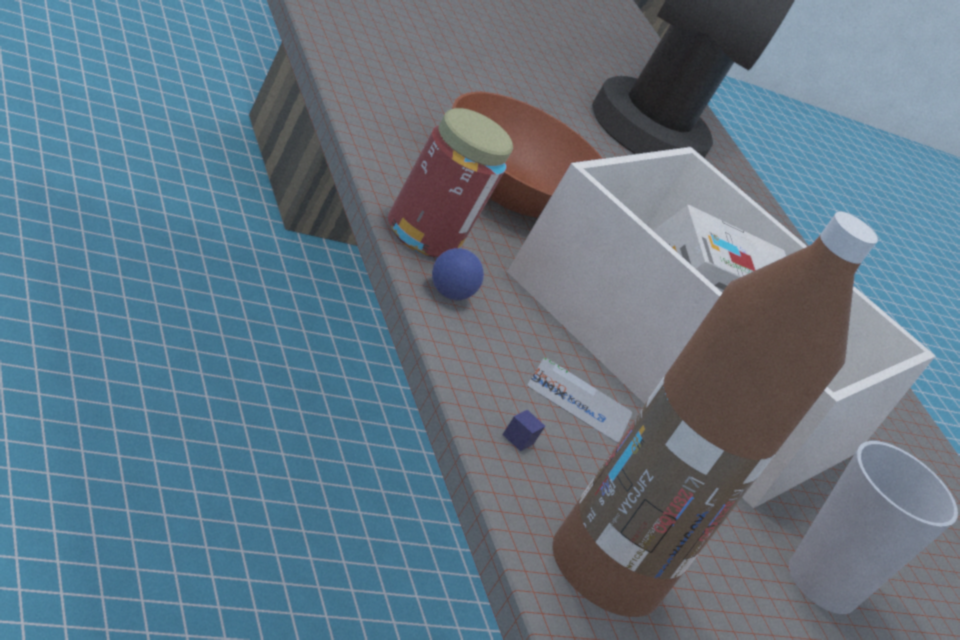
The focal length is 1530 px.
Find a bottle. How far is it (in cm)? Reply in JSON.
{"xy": [713, 423], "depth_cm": 95.8}
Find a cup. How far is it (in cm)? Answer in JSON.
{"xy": [870, 527], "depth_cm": 111.5}
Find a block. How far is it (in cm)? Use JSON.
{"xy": [523, 430], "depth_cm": 113.5}
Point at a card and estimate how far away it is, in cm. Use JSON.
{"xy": [580, 399], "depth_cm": 123.6}
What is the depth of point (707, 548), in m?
1.156
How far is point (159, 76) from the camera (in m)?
2.783
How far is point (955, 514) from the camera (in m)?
1.131
